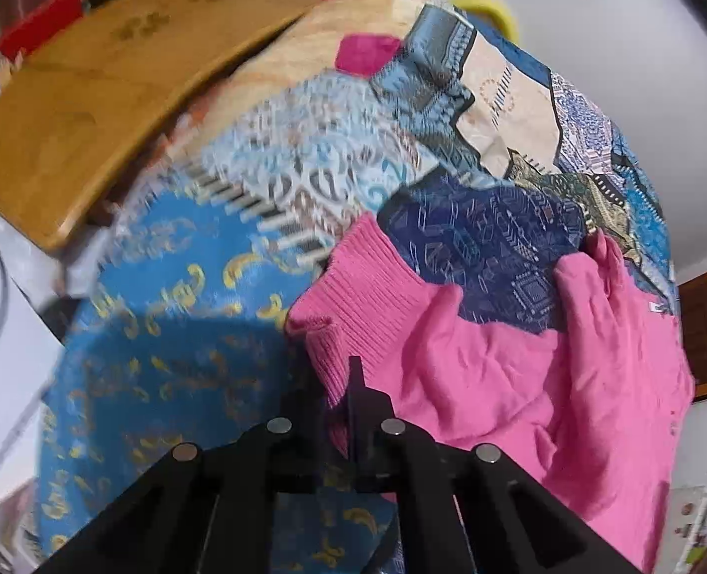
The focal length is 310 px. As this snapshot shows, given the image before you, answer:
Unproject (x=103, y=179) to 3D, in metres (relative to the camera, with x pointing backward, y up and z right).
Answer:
(-0.155, 0.079, -0.179)

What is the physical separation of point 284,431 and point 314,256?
67 mm

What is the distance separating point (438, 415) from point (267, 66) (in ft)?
0.915

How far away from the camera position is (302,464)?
0.065 m

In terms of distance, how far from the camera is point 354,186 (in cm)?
13.3

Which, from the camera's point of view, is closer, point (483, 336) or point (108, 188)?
point (483, 336)

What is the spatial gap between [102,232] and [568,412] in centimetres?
32.7

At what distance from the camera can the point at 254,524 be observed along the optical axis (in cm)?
4.3

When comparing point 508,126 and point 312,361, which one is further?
point 508,126

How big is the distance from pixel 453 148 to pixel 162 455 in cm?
29.7

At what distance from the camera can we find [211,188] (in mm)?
118

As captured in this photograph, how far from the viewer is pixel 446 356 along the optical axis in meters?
0.128

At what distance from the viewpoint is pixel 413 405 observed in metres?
0.122

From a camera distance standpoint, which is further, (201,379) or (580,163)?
(580,163)

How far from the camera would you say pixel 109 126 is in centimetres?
16.2

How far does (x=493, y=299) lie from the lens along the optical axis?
6.45 inches

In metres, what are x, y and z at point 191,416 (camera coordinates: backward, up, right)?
(-0.092, -0.047, -0.058)

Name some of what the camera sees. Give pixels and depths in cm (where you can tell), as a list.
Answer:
- ribbed cuff [361, 292]: 12.0 cm
- wooden lap tray [102, 98]
